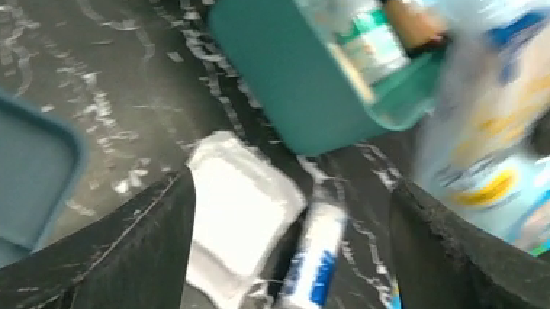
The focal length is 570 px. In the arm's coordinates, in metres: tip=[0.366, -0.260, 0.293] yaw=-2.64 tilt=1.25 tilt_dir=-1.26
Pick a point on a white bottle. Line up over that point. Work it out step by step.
White bottle: at (366, 38)
Spot straight below the gripper: (88, 257)
Error right in the image ≈ 0.195 m
Error up in the image ≈ 0.186 m
Image right, in the arm's axes = (cos(yaw), sin(yaw)) = (cos(-2.64), sin(-2.64)) = (-0.877, -0.481)
Image up, in the arm's axes = (-sin(yaw), cos(yaw)) = (0.481, -0.877)
Move = error right × image right + error up × image up = 0.195 × (-0.877, -0.481) + 0.186 × (0.481, -0.877) = (-0.082, -0.257) m
Goal = tip + move = (0.366, -0.260) + (-0.082, -0.257) = (0.284, -0.517) m
Distance to move = √((-0.082)² + (-0.257)²) = 0.270 m
Lined up to begin with (within 0.02 m)? 0.270 ≥ 0.02, so no
